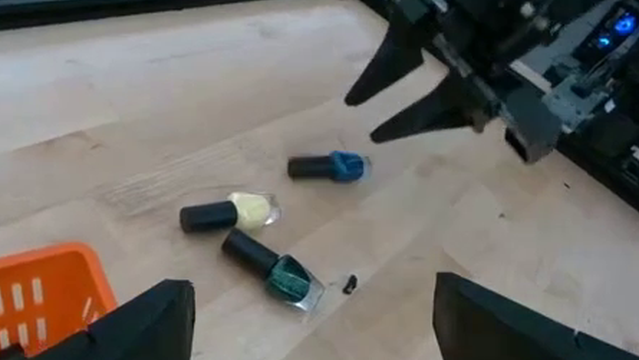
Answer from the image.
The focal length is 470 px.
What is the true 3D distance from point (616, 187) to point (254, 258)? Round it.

18 inches.

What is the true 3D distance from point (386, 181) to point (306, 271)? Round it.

5 inches.

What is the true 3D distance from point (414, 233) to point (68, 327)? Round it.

10 inches.

